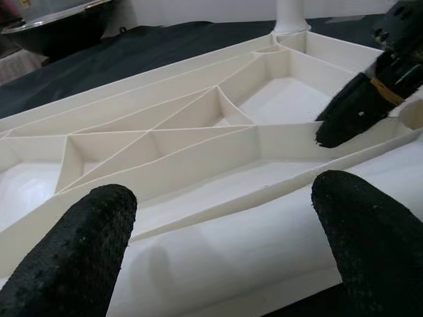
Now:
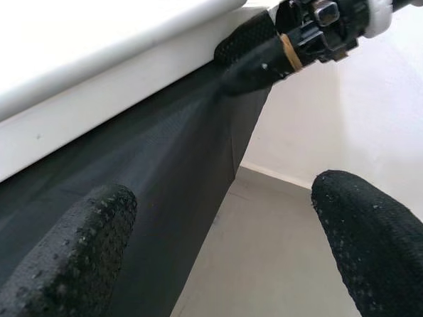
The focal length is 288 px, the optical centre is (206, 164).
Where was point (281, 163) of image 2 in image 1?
hidden
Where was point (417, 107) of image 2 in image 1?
out of view
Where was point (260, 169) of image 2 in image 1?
hidden
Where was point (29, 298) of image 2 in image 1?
on the gripper
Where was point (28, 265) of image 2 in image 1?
on the gripper
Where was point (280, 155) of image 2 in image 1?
hidden
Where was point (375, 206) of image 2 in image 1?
on the gripper
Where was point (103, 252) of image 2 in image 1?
on the gripper
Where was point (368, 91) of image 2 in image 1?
out of view
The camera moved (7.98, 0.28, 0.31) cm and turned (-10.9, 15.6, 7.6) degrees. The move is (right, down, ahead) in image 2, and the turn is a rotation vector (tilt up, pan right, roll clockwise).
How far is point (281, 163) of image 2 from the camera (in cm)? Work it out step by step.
In image 1: hidden, so can't triangulate
Estimated depth ≈ 86.4 cm
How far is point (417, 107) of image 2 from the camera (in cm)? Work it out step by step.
In image 1: out of view, so can't triangulate
Estimated depth ≈ 59.5 cm
